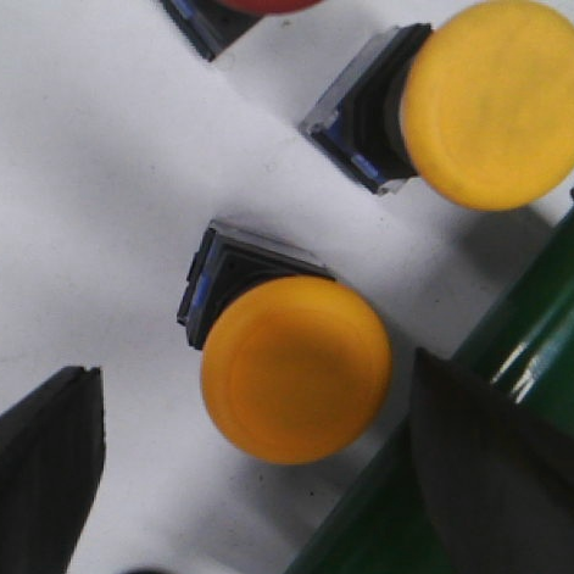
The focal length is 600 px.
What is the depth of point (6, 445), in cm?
8.3
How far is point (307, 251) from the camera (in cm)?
18.8
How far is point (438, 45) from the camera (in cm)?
10.9
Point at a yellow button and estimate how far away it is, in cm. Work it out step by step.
Pixel: (297, 352)
Edges: (201, 370), (390, 370)
Size in the image = 390 - 201 = 189 px
Real size ≈ 3.8 cm
Distance = focal length × real size / size in the image = 600 × 3.8 / 189 = 12.1 cm
